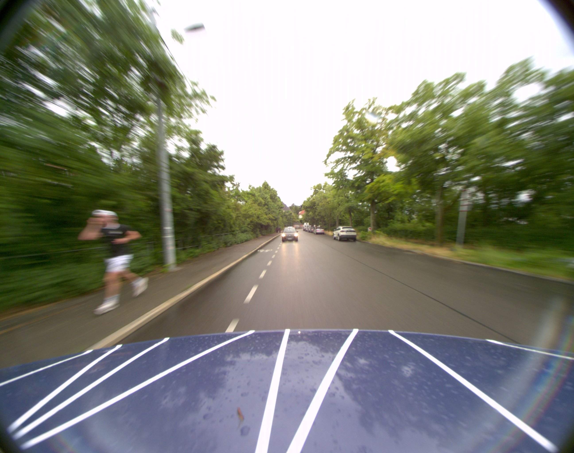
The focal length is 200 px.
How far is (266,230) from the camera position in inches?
1310

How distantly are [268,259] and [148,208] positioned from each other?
5.61 meters

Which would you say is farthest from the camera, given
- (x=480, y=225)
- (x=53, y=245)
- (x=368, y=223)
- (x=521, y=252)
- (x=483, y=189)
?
(x=368, y=223)

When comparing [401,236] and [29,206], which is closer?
[29,206]

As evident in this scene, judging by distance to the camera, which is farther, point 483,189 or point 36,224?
point 483,189

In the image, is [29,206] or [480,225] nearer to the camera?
[29,206]

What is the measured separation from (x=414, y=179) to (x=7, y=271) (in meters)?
15.4

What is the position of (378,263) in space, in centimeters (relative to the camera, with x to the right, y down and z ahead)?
(386, 151, 866)

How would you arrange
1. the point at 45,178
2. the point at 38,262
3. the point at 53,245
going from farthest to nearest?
the point at 53,245 > the point at 38,262 > the point at 45,178

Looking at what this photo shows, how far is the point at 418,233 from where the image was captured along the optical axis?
17.9m

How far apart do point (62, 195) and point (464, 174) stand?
12.8 metres

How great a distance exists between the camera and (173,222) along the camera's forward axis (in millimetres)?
8365

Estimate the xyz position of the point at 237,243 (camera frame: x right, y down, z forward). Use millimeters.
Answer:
(-4457, 1265, 17639)

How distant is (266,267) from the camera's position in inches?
332

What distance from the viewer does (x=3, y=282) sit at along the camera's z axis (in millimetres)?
3653

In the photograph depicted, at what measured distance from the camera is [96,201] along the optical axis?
16.9 feet

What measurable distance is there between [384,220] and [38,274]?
89.9 ft

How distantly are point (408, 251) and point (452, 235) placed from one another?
217 inches

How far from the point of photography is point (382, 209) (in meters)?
26.4

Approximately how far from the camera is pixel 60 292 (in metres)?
4.22

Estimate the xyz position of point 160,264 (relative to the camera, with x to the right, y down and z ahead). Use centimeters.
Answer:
(-500, 139, 792)

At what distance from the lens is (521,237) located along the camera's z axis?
969 cm

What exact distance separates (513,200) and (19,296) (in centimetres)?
1764
